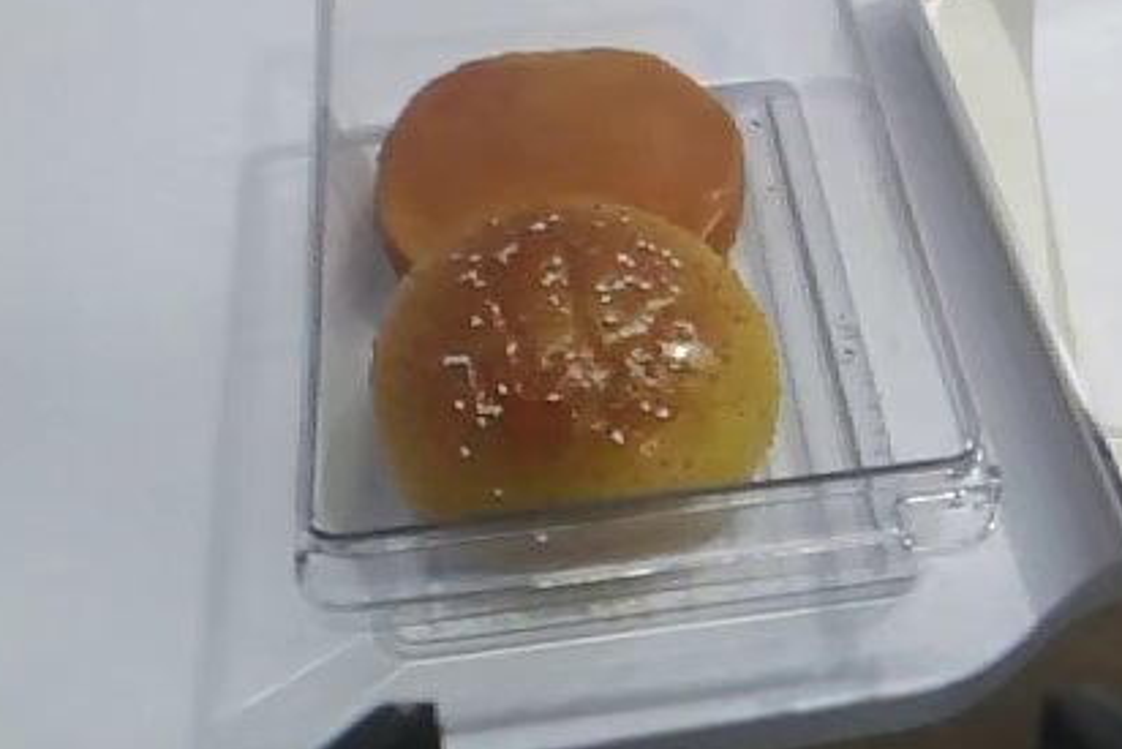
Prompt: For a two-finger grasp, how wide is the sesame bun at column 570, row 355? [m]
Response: 0.086m

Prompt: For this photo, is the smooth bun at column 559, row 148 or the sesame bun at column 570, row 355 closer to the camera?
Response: the sesame bun

